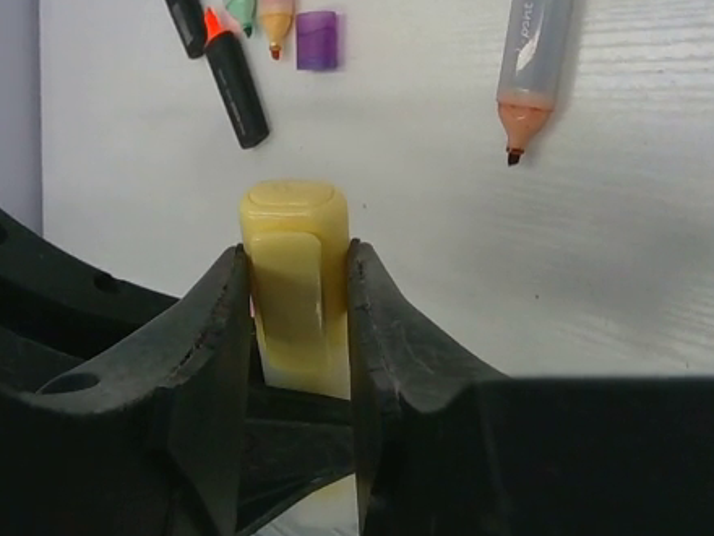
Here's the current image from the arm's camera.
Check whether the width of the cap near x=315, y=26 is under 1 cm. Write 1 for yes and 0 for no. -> 0
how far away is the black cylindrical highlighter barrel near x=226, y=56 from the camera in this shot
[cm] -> I'd say 40.4 cm.
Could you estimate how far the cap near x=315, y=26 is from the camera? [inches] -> 13.5 in from the camera.
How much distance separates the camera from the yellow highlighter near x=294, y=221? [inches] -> It's roughly 5.2 in from the lens.
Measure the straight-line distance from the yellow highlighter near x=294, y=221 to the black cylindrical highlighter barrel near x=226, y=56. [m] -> Just about 0.291 m.
